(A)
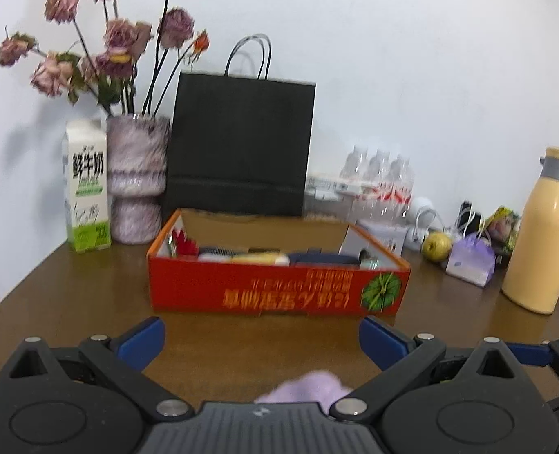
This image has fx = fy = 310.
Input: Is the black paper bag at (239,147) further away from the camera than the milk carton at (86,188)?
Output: yes
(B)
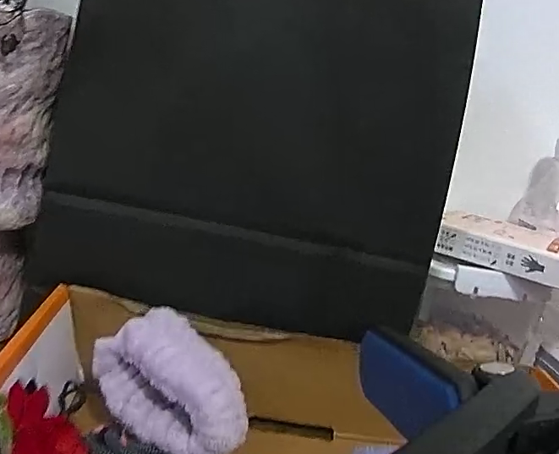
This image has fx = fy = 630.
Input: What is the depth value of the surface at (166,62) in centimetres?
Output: 36.5 cm
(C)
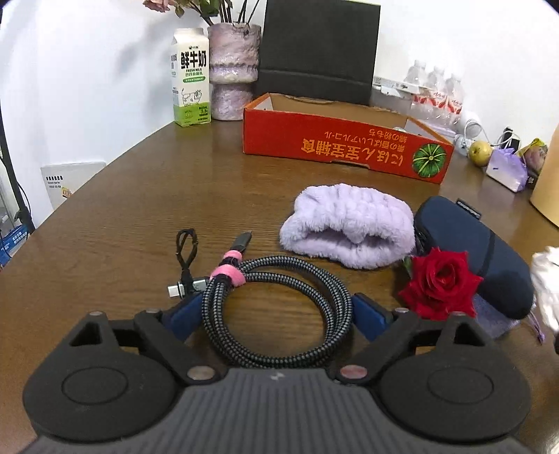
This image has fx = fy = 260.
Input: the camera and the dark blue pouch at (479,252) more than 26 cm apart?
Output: no
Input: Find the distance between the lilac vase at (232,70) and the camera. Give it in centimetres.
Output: 48.0 cm
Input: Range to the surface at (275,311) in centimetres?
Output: 16.1 cm
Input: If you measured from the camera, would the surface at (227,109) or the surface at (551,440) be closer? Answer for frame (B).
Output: the surface at (551,440)
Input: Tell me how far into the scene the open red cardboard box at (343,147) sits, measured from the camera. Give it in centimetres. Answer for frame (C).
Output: 34.9 cm
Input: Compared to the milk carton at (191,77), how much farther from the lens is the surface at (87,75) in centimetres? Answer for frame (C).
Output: 10.0 cm
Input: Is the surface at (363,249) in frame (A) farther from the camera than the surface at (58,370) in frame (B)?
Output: yes
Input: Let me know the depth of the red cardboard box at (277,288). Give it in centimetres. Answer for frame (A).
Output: 34.2 cm
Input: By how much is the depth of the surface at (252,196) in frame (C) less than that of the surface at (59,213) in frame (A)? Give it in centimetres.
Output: 29.3 cm
